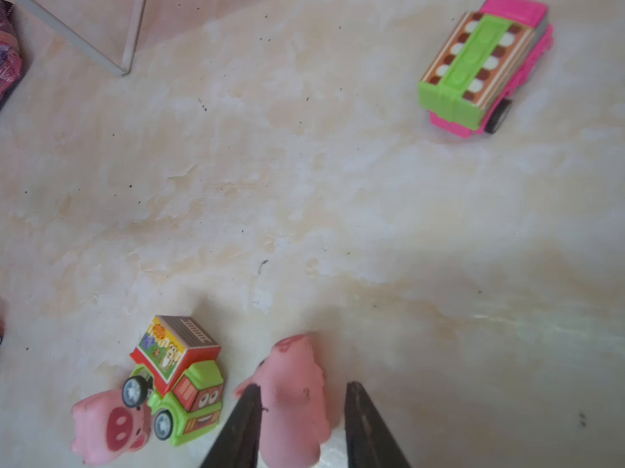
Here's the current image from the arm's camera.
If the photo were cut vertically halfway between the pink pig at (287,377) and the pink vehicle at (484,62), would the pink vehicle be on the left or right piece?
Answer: Right.
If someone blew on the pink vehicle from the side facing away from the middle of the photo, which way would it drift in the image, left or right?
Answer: Left.
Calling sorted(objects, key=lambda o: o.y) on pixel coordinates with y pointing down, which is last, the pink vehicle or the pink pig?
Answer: The pink pig.
